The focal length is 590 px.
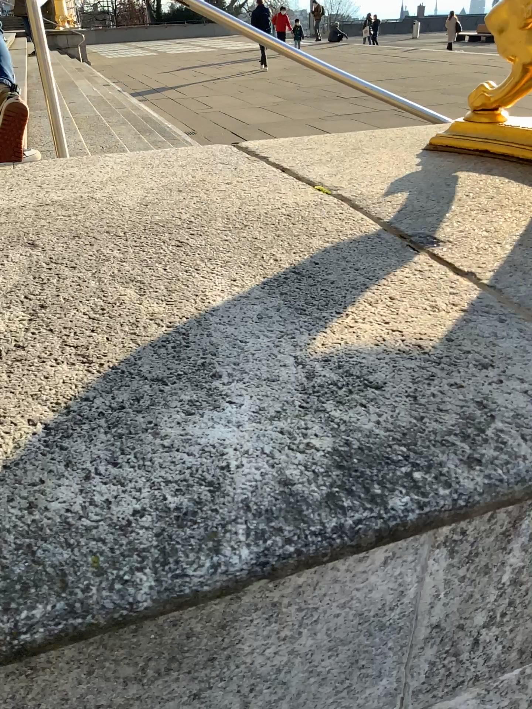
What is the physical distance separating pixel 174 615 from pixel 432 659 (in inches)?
16.8

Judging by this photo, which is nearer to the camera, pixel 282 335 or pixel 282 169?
pixel 282 335

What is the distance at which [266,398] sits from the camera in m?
0.56

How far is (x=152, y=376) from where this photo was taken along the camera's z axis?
23.3 inches

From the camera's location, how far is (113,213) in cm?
104

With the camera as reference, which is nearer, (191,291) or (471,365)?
(471,365)

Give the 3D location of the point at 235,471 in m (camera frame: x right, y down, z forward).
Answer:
(-0.02, 0.10, 0.48)

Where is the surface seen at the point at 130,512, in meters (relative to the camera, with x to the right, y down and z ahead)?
(-0.10, 0.12, 0.44)

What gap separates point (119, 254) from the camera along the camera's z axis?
0.86m

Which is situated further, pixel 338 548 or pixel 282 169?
pixel 282 169

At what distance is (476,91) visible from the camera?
4.65ft

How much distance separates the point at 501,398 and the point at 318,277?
0.31 metres

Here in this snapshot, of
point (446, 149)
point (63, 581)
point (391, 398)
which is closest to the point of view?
point (63, 581)

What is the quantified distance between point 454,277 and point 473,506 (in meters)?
0.40

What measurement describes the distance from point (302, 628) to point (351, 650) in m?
0.10

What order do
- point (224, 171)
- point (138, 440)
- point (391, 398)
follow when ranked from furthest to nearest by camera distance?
point (224, 171)
point (391, 398)
point (138, 440)

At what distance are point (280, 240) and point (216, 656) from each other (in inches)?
22.3

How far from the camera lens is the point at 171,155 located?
152 cm

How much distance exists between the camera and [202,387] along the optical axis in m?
0.58

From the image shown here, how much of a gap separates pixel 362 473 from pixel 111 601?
21 centimetres

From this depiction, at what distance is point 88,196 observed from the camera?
1155mm

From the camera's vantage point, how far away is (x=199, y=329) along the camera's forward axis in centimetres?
67

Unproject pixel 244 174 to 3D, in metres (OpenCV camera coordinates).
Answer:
(-0.05, -0.38, 1.29)
